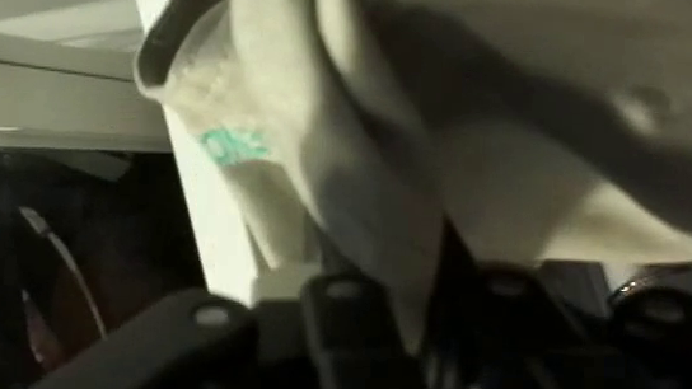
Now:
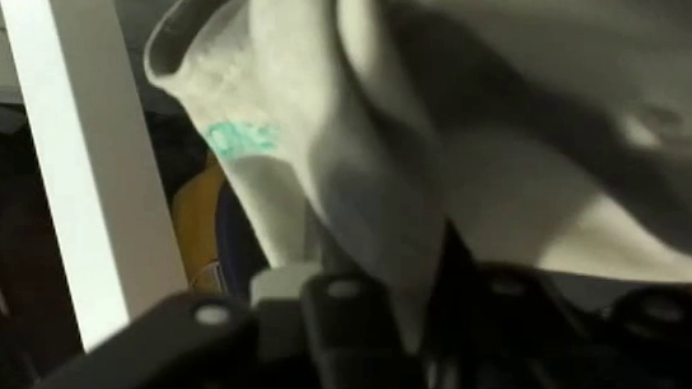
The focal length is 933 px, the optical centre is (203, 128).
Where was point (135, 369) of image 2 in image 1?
on the gripper
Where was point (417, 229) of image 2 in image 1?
on the gripper
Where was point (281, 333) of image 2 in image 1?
on the gripper
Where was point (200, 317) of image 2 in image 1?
on the gripper
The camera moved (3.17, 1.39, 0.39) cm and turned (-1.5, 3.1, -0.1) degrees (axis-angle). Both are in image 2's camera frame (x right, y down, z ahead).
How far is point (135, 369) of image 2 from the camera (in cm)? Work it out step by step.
In image 1: it moves with the camera, so can't triangulate
Estimated depth ≈ 10.7 cm
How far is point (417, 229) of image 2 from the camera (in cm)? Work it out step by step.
In image 1: it moves with the camera, so can't triangulate
Estimated depth ≈ 13.9 cm
